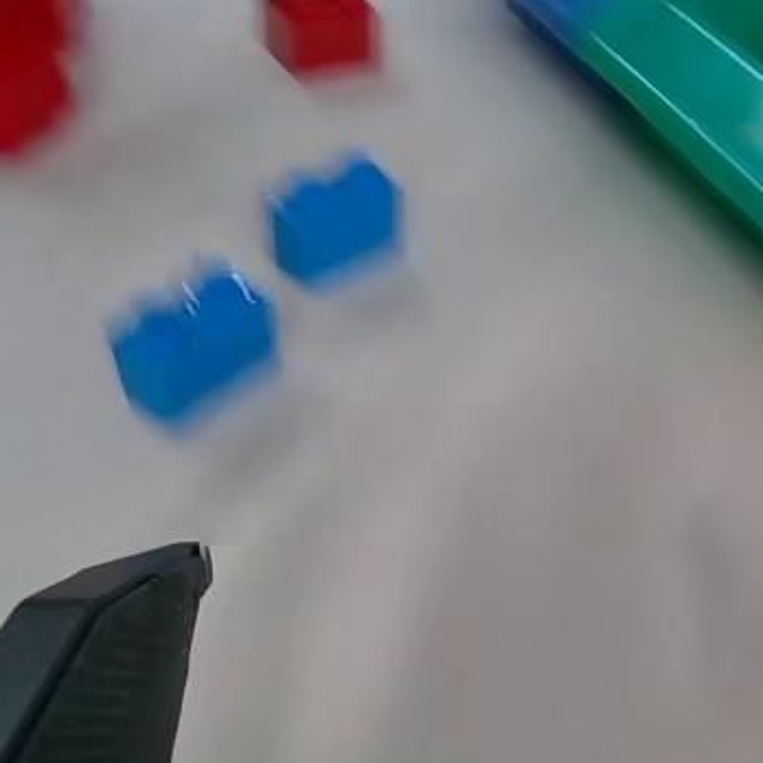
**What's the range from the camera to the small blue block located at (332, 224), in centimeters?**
21.3 cm

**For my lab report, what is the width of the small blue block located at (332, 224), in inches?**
0.9 in

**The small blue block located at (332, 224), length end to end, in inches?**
1.4 in

